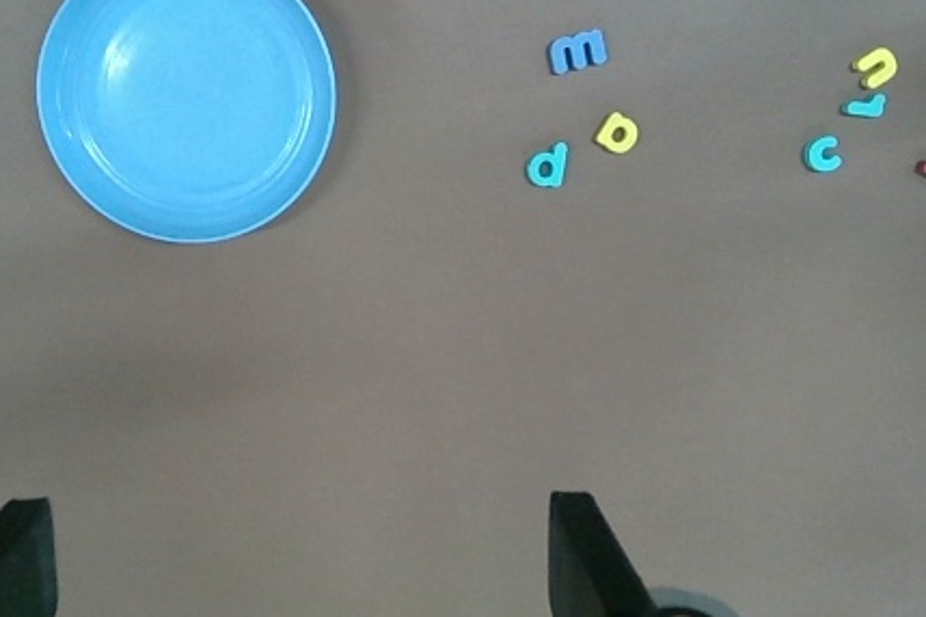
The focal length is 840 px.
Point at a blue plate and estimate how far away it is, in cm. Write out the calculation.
Location: (186, 87)
Edges: (37, 93), (335, 93)
Apparent size = 335 - 37 = 298 px
Physical size ≈ 19.6 cm
Distance = focal length × physical size / apparent size = 840 × 19.6 / 298 = 55.2 cm
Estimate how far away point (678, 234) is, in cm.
60.0
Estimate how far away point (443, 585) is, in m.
0.647
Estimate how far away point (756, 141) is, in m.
0.589
